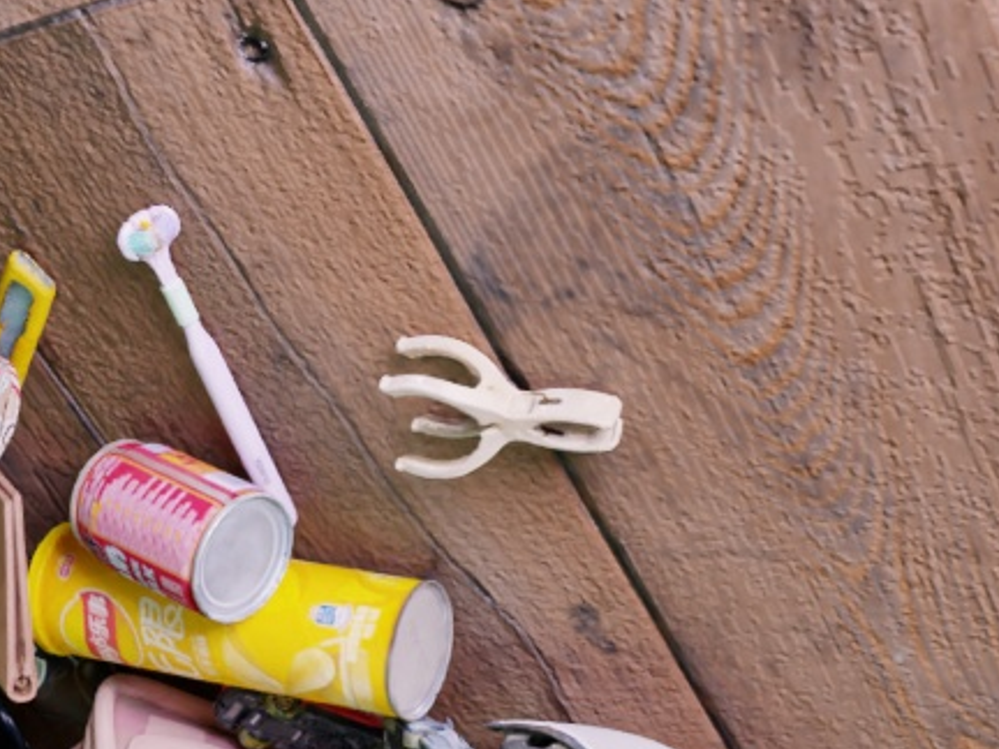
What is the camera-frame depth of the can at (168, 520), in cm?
102.0
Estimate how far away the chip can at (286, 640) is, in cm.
106.9
